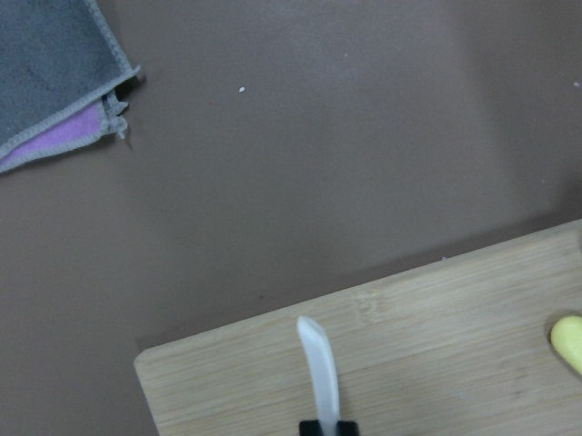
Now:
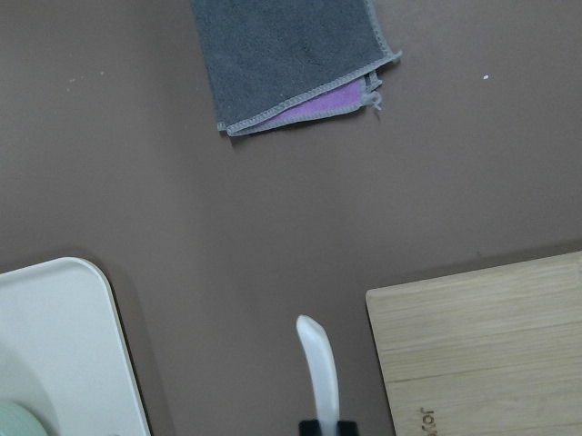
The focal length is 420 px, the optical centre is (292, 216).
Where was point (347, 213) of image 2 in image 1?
[111, 261]
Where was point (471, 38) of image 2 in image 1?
[219, 44]
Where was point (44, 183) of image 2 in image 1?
out of view
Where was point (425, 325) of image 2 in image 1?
[201, 388]
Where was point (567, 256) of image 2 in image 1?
[347, 292]
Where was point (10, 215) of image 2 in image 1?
out of view
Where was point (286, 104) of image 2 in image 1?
[16, 140]
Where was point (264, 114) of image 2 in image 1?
out of view
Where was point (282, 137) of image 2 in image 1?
[25, 178]
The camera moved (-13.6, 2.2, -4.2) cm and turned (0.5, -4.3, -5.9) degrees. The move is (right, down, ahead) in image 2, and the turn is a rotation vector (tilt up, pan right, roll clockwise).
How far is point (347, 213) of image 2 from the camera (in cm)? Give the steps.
In image 1: (111, 261)
Lens distortion: small
With the camera's turn undone = (111, 261) rotated by (-0.5, 4.3, 5.9) degrees = (143, 247)
Shift in x = 143 - 347 = -204 px
Pixels from centre = 143 - 292 = -149 px
Depth = (focal length * move right - pixels from centre * move ahead) / shift = (420 * (-13.6) - (-149) * (-4.2)) / (-204) = (-5712 - 625.8) / (-204) = -6337.8 / (-204) = 31.1 cm
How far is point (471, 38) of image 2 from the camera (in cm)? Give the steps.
In image 1: (219, 44)
Lens distortion: small
With the camera's turn undone = (219, 44) rotated by (-0.5, 4.3, 5.9) degrees = (269, 45)
Shift in x = 269 - 471 = -202 px
Pixels from centre = 269 - 292 = -23 px
Depth = (focal length * move right - pixels from centre * move ahead) / shift = (420 * (-13.6) - (-23) * (-4.2)) / (-202) = (-5712 - 96.6) / (-202) = -5808.6 / (-202) = 28.8 cm
